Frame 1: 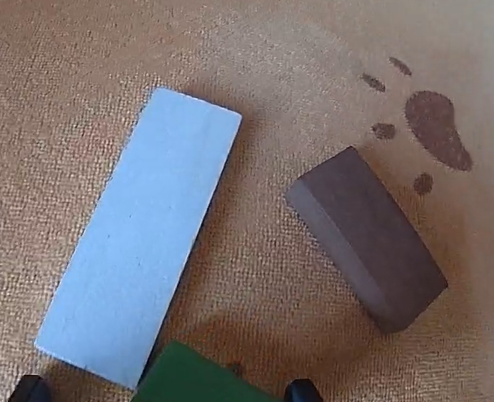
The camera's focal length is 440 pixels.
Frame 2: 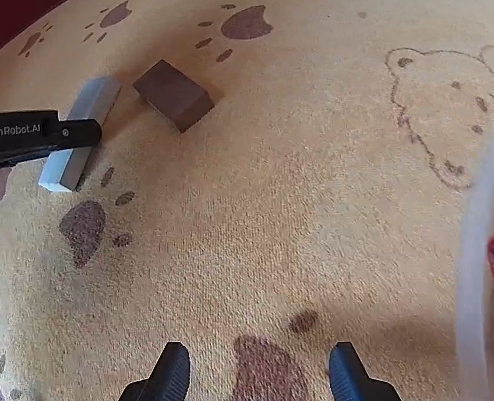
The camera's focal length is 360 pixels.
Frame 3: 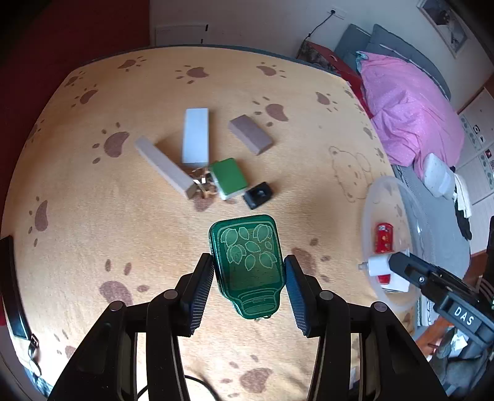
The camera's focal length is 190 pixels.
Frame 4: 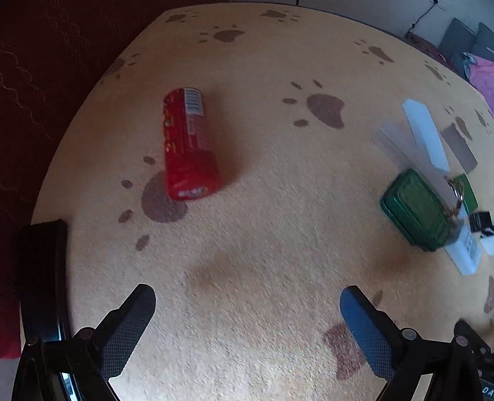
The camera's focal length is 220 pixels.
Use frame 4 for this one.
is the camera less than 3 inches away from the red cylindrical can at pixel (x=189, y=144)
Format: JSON {"value": false}
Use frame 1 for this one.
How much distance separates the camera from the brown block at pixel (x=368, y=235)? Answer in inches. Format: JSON {"value_in": 5.5}
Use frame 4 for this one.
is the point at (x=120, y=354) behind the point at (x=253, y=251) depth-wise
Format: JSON {"value": false}
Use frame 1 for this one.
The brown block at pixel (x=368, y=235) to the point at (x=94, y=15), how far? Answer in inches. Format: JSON {"value_in": 5.3}
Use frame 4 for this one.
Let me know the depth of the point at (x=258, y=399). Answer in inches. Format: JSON {"value_in": 4.0}
